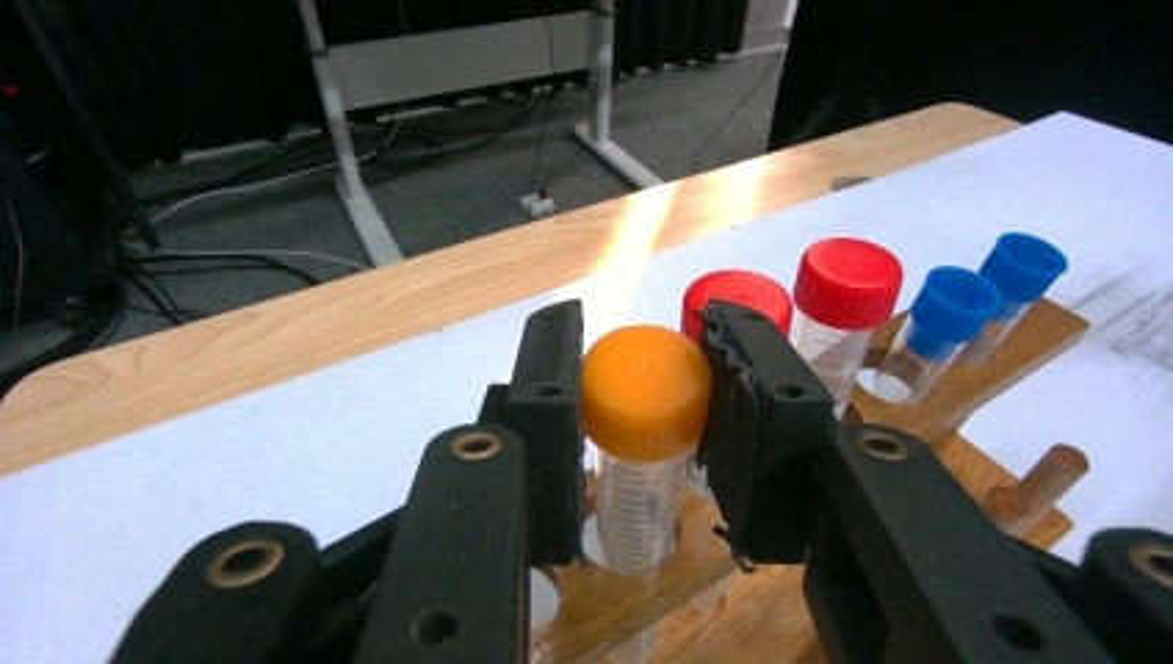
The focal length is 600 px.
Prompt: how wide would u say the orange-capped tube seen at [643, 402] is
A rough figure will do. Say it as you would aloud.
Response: fifteen millimetres

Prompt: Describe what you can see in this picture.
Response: A black gripper holds an orange-capped clear tube in a wooden rack, with red-capped and blue-capped tubes beside it on a white-covered table.

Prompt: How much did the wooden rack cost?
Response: I can't tell from a photo.

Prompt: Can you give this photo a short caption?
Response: A robot gripper closes around a capped tube in a wooden rack.

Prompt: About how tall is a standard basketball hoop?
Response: About 3 metres (10 feet).

